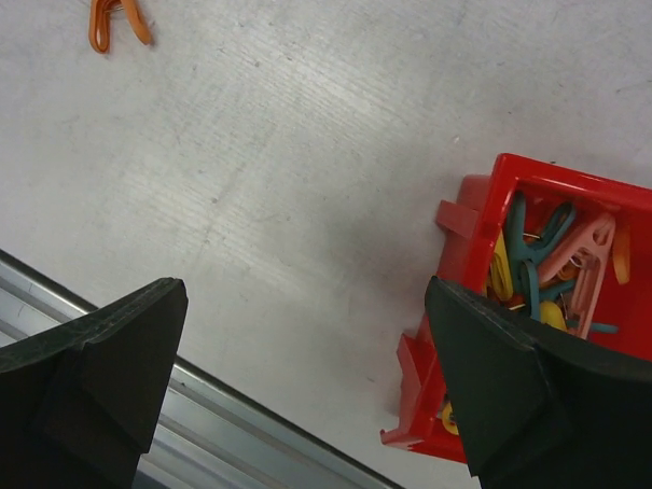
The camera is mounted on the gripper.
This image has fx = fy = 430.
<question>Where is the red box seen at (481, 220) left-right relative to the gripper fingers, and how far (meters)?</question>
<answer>0.080 meters right</answer>
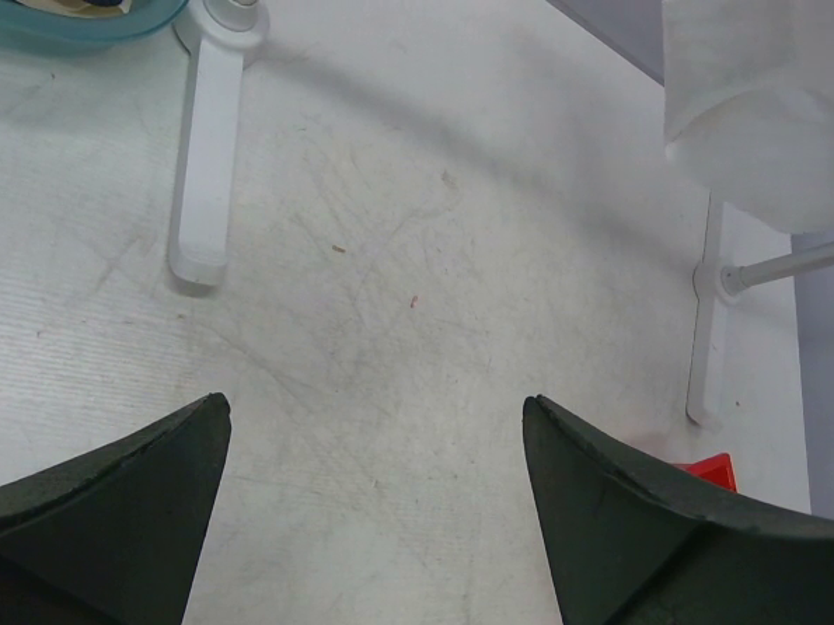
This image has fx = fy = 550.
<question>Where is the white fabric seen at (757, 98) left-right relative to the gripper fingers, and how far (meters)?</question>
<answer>0.222 meters right</answer>
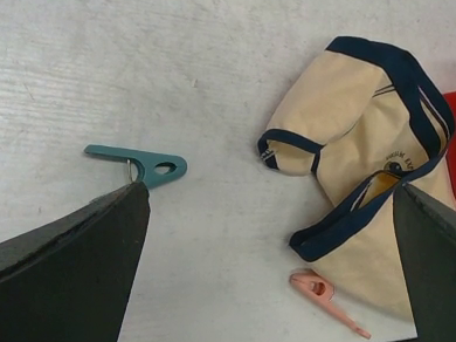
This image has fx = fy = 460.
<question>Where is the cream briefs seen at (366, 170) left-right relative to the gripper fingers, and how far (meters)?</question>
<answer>0.059 meters right</answer>
